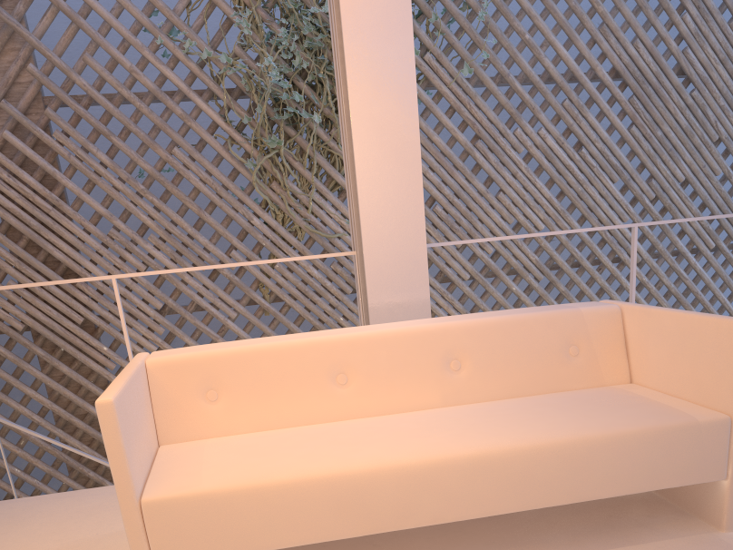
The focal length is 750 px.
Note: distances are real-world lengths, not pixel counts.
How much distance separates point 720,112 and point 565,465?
324 centimetres

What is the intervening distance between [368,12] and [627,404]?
3.26 feet

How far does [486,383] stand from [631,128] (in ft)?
8.70

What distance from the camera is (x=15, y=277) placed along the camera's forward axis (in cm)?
308

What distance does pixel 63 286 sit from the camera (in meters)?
3.13

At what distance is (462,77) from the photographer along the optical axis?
356cm

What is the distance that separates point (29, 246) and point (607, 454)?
105 inches

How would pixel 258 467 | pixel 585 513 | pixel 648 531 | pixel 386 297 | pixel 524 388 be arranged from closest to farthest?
pixel 258 467 → pixel 648 531 → pixel 585 513 → pixel 524 388 → pixel 386 297

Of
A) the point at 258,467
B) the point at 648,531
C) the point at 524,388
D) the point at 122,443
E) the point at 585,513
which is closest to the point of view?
the point at 122,443

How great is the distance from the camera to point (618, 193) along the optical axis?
3781 mm

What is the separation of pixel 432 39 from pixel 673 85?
116 cm

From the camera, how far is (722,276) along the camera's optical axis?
13.0 ft

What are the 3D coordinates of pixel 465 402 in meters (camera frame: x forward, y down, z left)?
(1.44, 0.23, -0.19)

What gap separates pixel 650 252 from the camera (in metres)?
3.92

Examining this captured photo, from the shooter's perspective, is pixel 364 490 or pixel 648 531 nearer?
pixel 364 490

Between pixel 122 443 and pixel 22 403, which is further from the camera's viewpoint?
pixel 22 403

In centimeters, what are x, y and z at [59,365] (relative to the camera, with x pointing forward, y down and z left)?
(311, 36, 124)

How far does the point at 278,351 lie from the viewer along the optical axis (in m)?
1.43

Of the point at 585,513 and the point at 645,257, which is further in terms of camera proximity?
the point at 645,257

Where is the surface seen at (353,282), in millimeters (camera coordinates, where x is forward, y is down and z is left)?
(3440, 41, 57)

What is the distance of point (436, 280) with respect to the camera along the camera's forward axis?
11.7 ft

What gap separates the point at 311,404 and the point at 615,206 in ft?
9.01

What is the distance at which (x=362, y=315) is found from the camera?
1928 millimetres
